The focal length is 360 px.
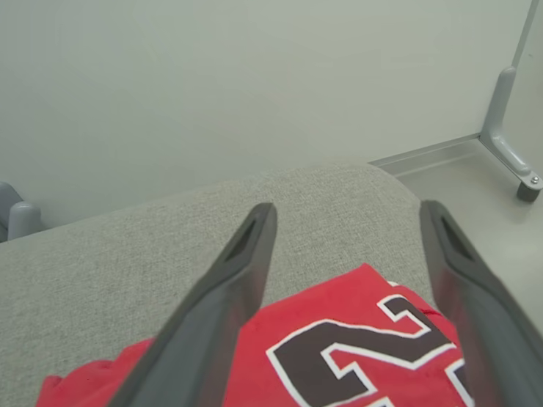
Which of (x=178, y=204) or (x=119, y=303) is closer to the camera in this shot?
(x=119, y=303)

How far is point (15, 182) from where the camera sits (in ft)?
2.02

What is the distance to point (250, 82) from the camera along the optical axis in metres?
0.59

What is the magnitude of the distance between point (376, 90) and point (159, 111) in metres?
0.39

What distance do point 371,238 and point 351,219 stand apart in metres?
0.03

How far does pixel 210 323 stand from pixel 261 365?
4.69 inches

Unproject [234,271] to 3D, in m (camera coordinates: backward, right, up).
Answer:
(-0.084, -0.008, -0.015)

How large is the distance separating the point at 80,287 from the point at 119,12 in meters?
0.38

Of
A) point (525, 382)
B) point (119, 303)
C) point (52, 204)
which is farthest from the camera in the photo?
point (52, 204)

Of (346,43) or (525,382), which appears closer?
(525,382)

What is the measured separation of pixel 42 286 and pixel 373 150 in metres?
0.63

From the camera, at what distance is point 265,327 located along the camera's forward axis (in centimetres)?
20.2

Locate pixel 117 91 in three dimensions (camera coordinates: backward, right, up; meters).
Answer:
(-0.557, -0.222, 0.164)

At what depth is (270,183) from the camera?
13.80 inches

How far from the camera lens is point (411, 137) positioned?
764mm

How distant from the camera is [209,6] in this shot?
0.51m

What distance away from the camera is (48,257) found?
30.8 cm

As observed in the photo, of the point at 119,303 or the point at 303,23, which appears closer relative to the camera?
the point at 119,303

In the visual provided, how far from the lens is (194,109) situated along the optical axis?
0.60m

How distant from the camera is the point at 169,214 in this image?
33.0cm

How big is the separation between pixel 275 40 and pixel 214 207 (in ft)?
1.14

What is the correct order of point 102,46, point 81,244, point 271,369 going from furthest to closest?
point 102,46 > point 81,244 > point 271,369

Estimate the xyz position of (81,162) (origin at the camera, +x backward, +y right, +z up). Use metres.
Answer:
(-0.621, -0.297, 0.066)
